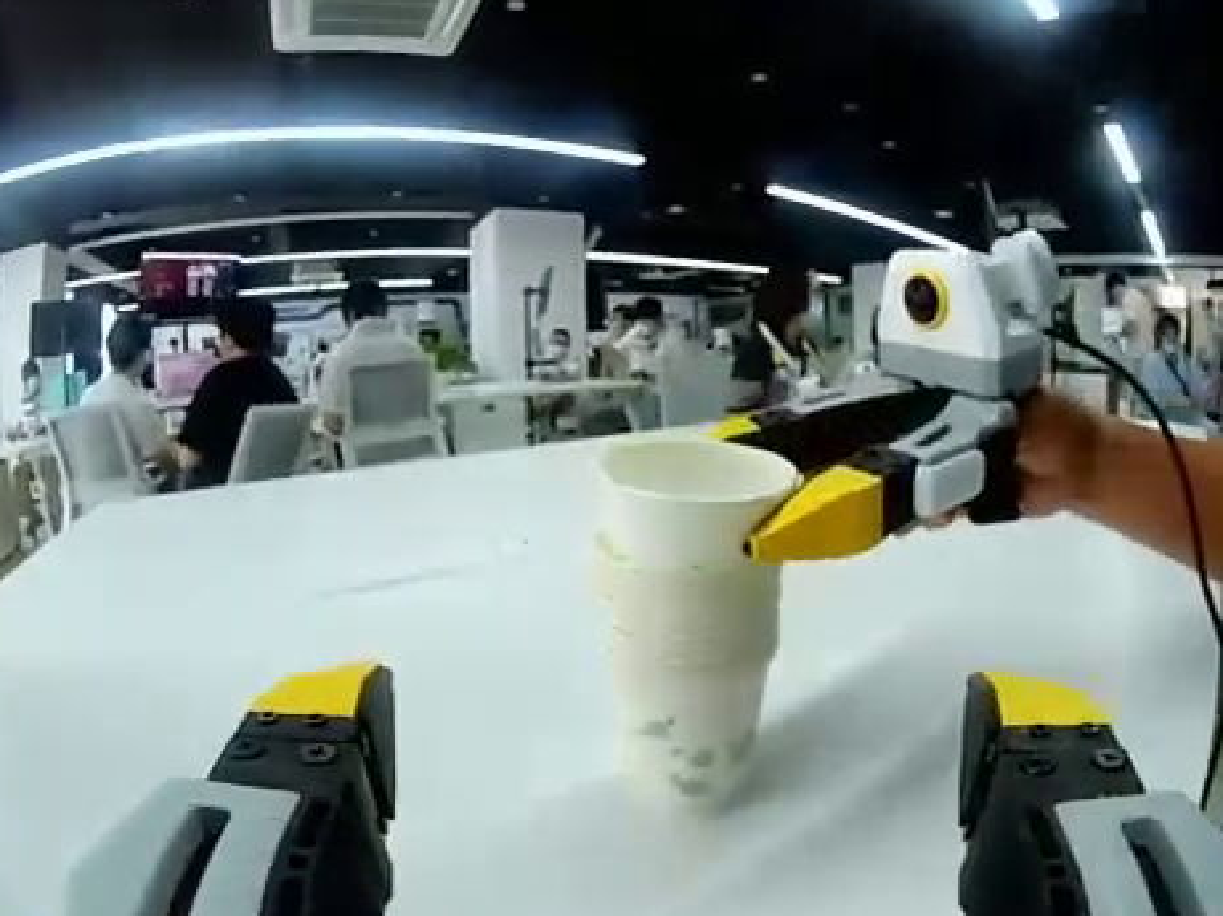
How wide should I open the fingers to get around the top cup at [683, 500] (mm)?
55 millimeters
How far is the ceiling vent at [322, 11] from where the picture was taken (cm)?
155.4 centimeters
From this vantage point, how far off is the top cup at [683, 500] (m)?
0.171 meters
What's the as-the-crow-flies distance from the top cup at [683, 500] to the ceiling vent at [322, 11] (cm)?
278.6 centimeters
